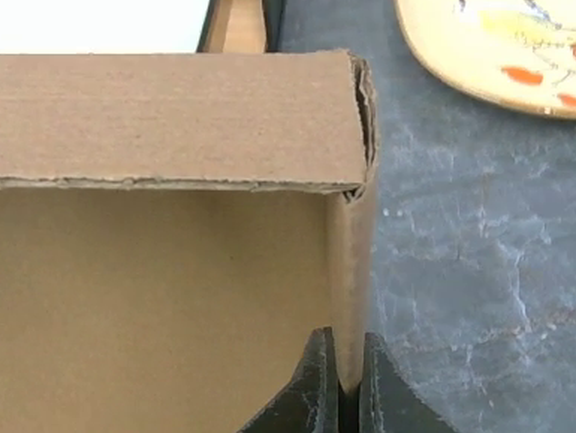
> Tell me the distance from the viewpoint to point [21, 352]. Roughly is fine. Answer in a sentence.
In camera coordinates, point [21, 352] has a depth of 8 inches.
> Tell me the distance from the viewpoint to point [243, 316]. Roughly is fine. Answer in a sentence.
In camera coordinates, point [243, 316] has a depth of 7 inches.
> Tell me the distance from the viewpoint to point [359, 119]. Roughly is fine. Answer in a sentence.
In camera coordinates, point [359, 119] has a depth of 4 inches.
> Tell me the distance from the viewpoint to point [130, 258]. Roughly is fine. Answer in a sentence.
In camera coordinates, point [130, 258] has a depth of 7 inches.
